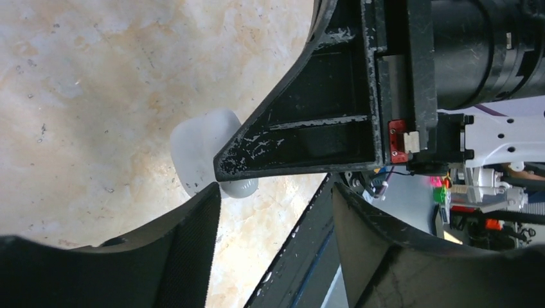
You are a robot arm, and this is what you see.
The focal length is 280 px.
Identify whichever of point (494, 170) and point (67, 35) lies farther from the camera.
Point (494, 170)
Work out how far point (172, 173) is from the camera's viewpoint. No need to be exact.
Around 23 cm
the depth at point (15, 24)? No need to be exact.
Around 16 cm
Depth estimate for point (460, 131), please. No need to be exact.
Around 36 cm
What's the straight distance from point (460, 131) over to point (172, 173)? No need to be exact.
Around 36 cm
